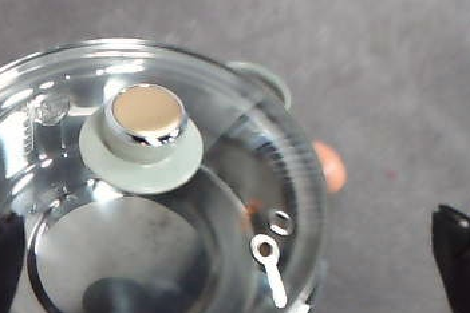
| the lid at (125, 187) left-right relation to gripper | left |
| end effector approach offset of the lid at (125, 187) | 0.180 meters |
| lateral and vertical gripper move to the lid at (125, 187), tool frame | left by 0.057 meters and down by 0.086 meters |
